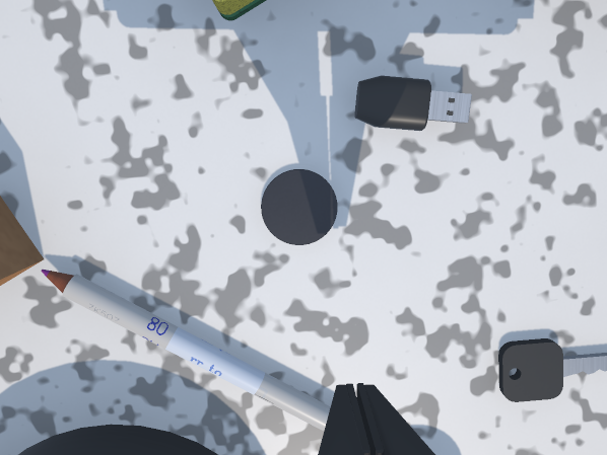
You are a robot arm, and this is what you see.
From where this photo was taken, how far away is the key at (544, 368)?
17.0 centimeters
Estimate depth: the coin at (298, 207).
16.2 centimeters
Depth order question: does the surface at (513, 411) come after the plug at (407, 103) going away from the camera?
Yes
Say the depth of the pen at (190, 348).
16.3 centimeters
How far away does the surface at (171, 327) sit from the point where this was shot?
16.4 centimeters
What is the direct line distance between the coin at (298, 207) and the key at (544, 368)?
9.4 centimeters
